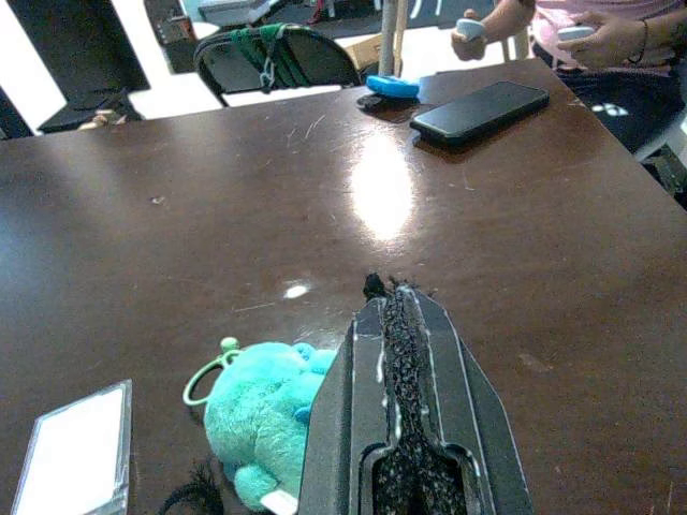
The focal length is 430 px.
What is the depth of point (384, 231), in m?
0.375
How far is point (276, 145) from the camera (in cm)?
54.9
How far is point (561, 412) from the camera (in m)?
0.229
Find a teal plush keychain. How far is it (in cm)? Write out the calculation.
Location: (258, 412)
Endpoints: (230, 482), (267, 342)
Apparent span = √((267 - 230)² + (482 - 342)²) = 145 px
Real span ≈ 7.5 cm
Depth = focal length · real span / apparent span = 430 · 7.5 / 145 = 22.2 cm
